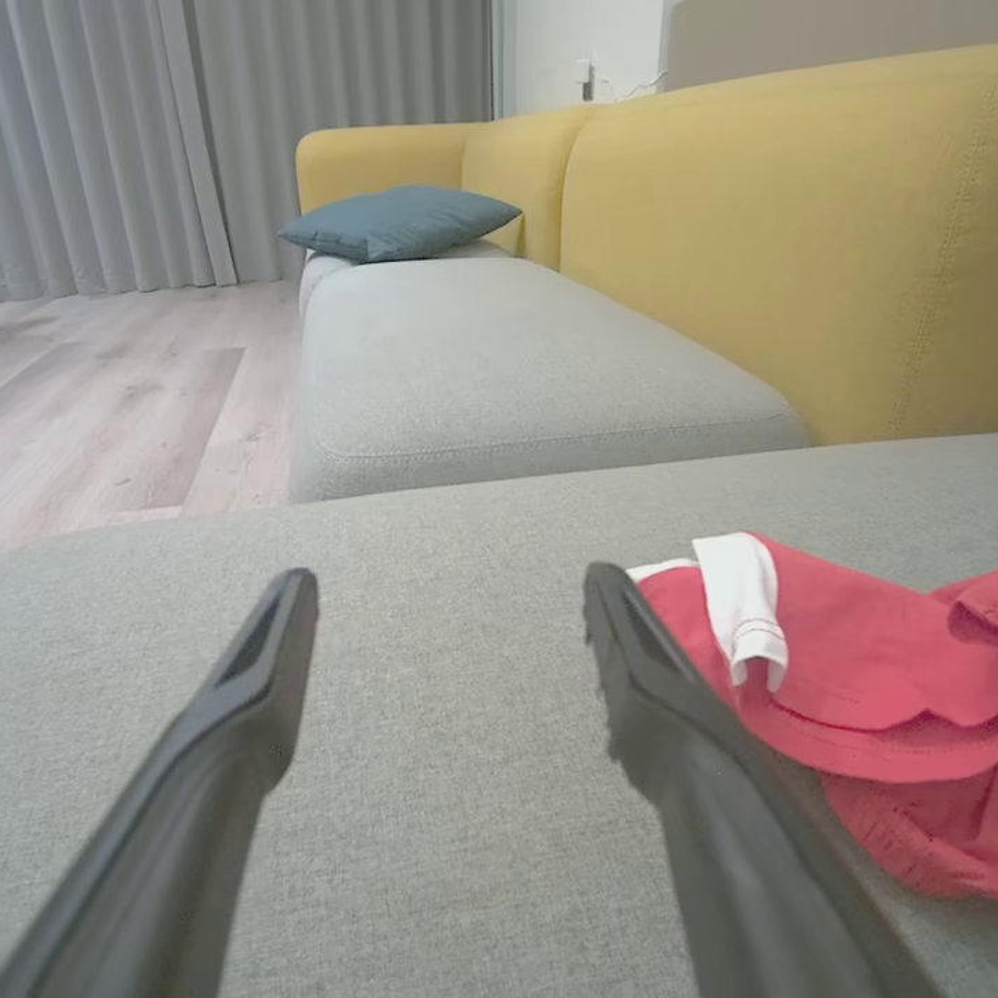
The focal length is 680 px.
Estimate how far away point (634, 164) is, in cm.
118.6
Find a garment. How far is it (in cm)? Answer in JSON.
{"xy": [946, 693], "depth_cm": 22.5}
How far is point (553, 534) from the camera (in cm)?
42.2
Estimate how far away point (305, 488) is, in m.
0.701
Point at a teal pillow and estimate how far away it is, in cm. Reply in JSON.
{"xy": [397, 221], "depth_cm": 166.1}
